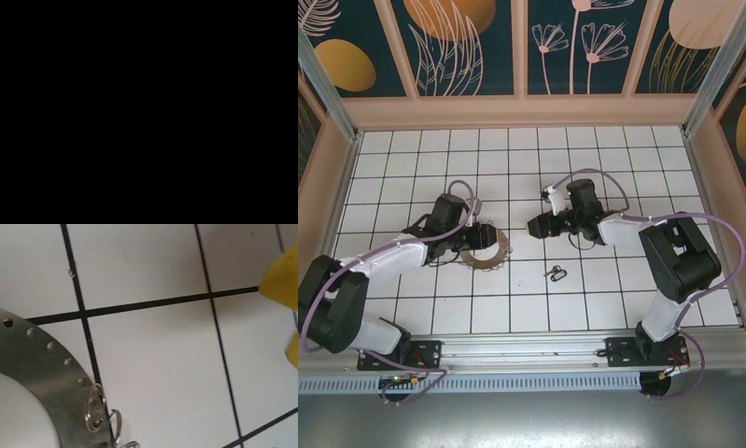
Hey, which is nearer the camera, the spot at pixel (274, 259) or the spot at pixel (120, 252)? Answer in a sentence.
The spot at pixel (120, 252) sits closer.
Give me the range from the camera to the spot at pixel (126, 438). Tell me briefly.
Close to 7.0 inches.
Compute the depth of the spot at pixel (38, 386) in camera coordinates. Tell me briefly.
Around 5.9 inches.
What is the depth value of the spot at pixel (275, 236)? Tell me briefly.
Approximately 11.8 inches.
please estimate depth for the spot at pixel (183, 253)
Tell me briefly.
About 8.9 inches from the camera.
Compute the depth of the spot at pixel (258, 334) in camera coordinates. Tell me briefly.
Approximately 10.5 inches.
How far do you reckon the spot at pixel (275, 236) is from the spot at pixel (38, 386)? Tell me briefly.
Close to 9.3 inches.
